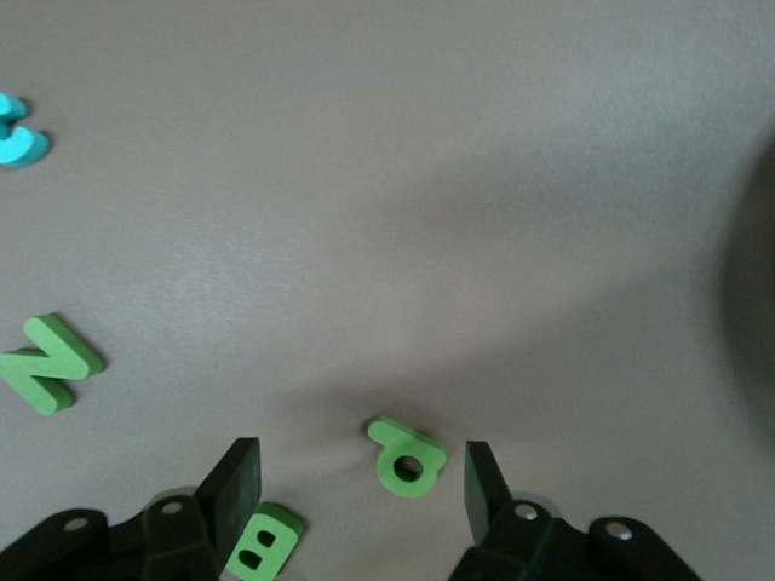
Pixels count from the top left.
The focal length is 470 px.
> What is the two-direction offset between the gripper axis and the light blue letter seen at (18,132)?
Move 12.7 centimetres left and 12.1 centimetres up.
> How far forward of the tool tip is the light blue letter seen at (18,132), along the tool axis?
1.8 centimetres from the fingertips.
